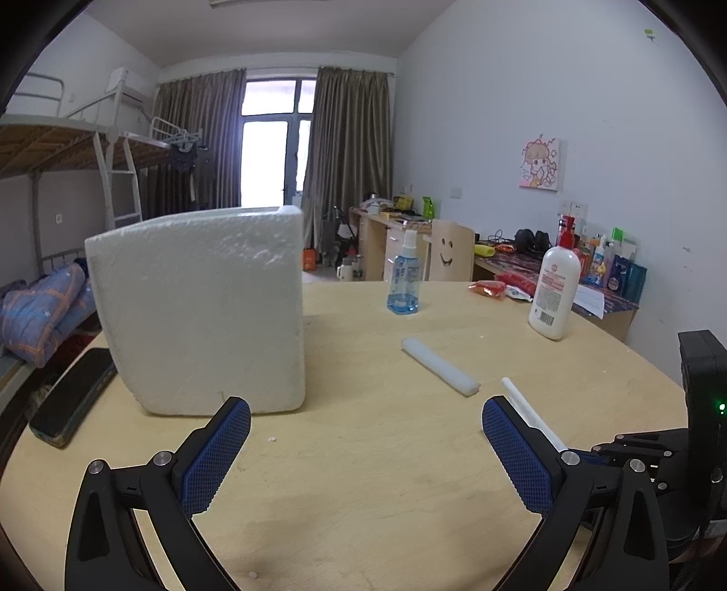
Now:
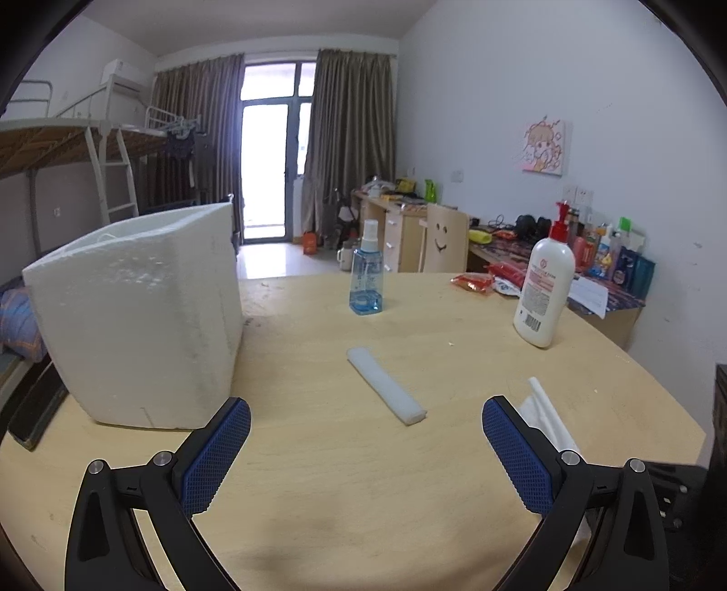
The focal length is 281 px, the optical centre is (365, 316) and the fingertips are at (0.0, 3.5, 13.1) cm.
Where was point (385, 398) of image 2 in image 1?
[443, 377]
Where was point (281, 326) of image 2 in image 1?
[330, 323]
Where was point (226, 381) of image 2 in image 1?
[304, 367]
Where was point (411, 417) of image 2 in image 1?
[470, 389]
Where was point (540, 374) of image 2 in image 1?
[557, 360]
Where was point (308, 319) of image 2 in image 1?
[353, 318]
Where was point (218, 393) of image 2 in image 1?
[304, 375]
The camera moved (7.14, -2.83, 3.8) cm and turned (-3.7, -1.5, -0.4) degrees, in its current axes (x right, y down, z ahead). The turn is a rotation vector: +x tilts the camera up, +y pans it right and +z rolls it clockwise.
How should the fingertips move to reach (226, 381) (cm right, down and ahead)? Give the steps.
Match in image 1: (304, 367)
Lens distortion: too large to triangulate
Depth ~ 22.8 cm
Right of the camera ~ -12.6 cm
Down from the camera ~ 5.9 cm
From the fingertips = (right, down, depth) - fingertips = (-12.6, 5.9, 22.8) - (0.0, 3.5, 13.1) = (-12.6, 2.4, 9.7) cm
Would closing now pinch that exact spot? no
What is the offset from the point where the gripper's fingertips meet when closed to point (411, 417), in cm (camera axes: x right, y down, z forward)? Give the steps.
Match in image 1: (470, 389)
Lens distortion: too large to triangulate
Depth ~ 22.5 cm
Right of the camera ~ 3.9 cm
Down from the camera ~ 8.5 cm
From the fingertips = (right, down, depth) - fingertips = (3.9, 8.5, 22.5) - (0.0, 3.5, 13.1) = (3.9, 5.0, 9.4) cm
Would closing now pinch that exact spot? no
